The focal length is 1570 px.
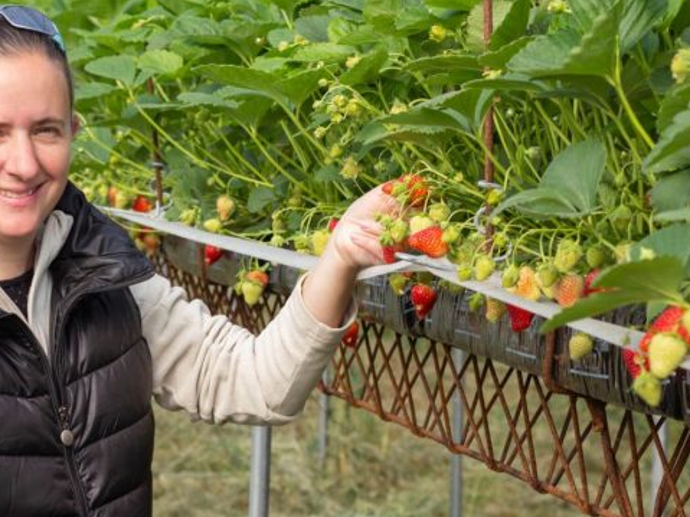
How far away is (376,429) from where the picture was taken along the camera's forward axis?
274 inches

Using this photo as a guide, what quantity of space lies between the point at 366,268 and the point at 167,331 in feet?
1.12

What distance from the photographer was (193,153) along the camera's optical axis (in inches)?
118

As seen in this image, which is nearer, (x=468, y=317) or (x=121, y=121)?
(x=468, y=317)

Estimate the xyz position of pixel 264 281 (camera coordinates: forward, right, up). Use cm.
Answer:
(264, -14, -4)

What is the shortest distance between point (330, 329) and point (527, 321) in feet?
1.04

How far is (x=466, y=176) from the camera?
2.05 metres

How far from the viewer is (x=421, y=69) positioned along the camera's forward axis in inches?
78.2

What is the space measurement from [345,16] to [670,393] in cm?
115

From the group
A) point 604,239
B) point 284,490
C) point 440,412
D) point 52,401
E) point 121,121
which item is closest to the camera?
point 604,239

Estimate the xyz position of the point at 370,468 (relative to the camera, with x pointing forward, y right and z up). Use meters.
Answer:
(6.46, 0.11, -0.86)

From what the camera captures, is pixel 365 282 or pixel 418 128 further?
pixel 365 282

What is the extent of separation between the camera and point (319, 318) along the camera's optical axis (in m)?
2.06

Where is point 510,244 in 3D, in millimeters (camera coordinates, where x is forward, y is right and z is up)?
(1810, 188, 16)

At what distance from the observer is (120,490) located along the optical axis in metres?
1.98

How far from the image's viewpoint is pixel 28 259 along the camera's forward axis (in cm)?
205

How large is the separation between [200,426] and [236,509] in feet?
3.79

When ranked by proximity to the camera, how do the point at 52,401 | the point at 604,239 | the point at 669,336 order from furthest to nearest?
the point at 52,401
the point at 604,239
the point at 669,336

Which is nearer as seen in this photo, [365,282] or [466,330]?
[466,330]

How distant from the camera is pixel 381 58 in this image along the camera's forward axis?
2046 millimetres

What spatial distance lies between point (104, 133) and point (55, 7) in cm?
150

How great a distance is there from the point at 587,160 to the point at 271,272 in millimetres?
1189

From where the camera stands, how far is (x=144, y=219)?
311 cm
